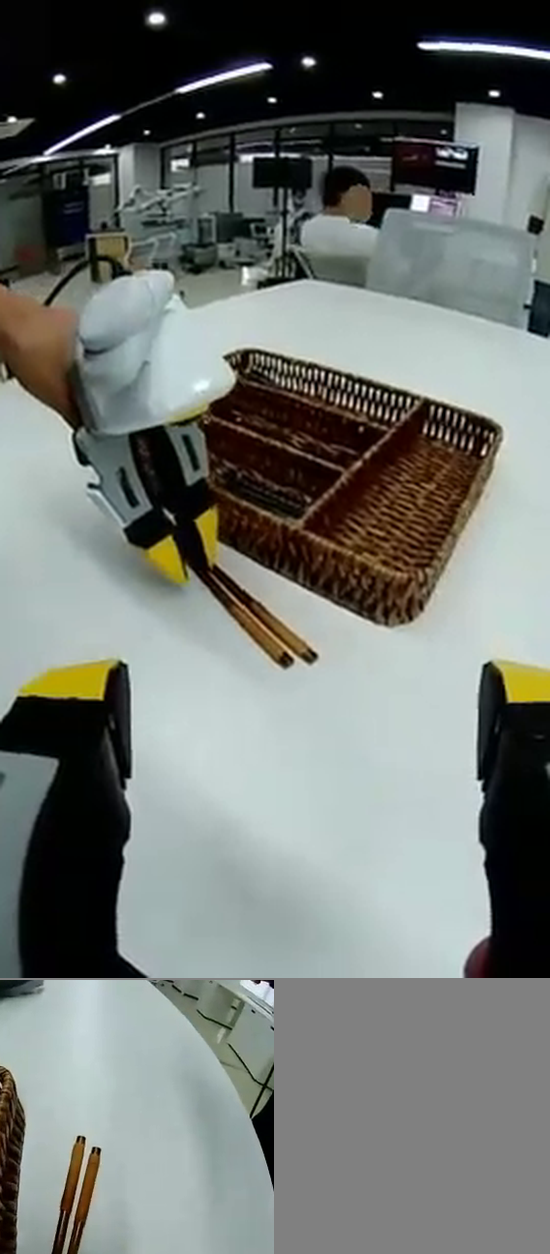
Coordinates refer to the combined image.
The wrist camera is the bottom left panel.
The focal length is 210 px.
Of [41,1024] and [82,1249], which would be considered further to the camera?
[41,1024]

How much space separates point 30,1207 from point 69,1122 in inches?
3.28

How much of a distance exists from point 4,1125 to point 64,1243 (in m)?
0.091

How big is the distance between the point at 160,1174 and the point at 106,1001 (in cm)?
37.9

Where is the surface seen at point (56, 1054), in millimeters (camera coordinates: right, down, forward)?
(-93, -81, 233)

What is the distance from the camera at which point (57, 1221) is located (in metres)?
0.123

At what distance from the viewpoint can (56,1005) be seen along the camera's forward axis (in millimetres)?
336

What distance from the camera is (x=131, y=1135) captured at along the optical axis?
18.6cm

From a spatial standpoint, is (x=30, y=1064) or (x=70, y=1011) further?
(x=70, y=1011)

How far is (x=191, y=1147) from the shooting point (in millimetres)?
197

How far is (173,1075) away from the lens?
0.859 ft

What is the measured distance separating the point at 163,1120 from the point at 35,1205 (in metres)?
0.142

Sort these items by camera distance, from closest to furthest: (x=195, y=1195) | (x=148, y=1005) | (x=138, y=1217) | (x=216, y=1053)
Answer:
(x=138, y=1217)
(x=195, y=1195)
(x=148, y=1005)
(x=216, y=1053)

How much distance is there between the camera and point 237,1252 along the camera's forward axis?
146mm

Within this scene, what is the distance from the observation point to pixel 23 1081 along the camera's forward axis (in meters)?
0.195

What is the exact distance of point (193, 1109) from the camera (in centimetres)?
23.3

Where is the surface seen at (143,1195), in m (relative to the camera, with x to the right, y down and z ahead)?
(0.007, 0.061, 0.154)
